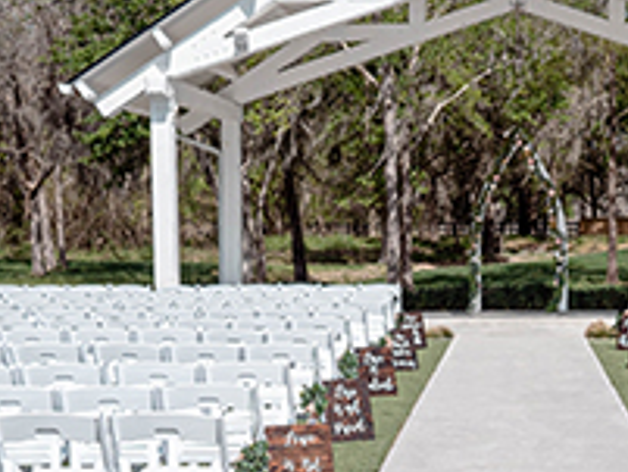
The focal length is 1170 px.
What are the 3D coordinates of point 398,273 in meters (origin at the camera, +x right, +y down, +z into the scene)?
(1.82, 0.78, 24.86)

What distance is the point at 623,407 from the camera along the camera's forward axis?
432 inches

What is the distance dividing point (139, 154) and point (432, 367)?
19435 millimetres

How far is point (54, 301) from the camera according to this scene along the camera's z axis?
46.8 ft

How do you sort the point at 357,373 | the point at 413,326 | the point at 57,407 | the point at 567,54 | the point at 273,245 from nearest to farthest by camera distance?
the point at 57,407 < the point at 357,373 < the point at 413,326 < the point at 567,54 < the point at 273,245

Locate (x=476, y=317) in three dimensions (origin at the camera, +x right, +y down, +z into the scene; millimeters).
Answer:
(2831, 1409, 20231)

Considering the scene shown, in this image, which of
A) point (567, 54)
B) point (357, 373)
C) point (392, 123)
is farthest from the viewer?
point (567, 54)

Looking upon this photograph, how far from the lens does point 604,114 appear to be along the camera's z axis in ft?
98.9

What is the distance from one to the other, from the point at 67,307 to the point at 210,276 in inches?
740

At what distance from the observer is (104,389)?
702cm

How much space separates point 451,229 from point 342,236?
508 centimetres

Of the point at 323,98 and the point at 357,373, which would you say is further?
the point at 323,98

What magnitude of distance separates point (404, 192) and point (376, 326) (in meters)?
14.2

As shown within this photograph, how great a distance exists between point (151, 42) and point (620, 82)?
1844cm

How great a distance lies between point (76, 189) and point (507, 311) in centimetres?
2368

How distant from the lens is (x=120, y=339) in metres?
10.3

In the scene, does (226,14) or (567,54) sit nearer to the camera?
(226,14)

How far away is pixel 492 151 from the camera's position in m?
36.1

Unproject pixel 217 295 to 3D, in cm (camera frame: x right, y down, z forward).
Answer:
(-110, 69, 1444)

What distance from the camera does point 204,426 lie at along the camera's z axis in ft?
20.6

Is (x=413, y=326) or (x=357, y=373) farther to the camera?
(x=413, y=326)

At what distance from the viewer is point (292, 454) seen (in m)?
7.88

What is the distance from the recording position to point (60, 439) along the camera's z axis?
21.4ft
